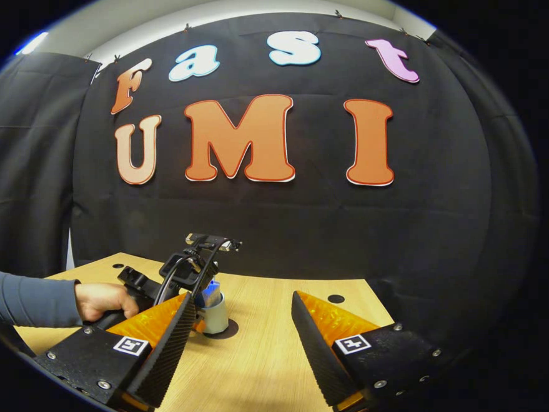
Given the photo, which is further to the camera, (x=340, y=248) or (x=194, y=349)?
(x=340, y=248)

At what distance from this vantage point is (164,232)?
26.38 inches

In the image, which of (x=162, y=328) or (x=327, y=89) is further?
(x=327, y=89)

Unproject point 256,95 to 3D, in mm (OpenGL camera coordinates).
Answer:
(-40, 384, -523)

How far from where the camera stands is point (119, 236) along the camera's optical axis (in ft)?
2.365

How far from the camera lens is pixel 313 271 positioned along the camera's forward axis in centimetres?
61.2

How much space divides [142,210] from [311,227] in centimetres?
64.2

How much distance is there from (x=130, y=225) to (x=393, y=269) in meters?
1.062

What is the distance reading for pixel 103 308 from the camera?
147 millimetres

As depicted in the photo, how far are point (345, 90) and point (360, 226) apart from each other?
1.512 ft

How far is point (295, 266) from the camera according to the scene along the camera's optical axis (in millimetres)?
618

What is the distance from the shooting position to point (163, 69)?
54.1 centimetres

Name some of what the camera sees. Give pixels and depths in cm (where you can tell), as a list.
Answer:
- wooden desktop (251, 366)
- coaster (229, 332): 34.4 cm

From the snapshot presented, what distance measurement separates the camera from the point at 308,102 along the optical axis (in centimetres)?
50.5

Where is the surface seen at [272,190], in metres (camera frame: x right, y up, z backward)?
(-0.005, 0.049, -0.579)

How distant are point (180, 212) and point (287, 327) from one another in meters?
0.540

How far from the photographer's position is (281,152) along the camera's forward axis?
0.547 metres

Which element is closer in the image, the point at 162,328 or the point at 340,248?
the point at 162,328
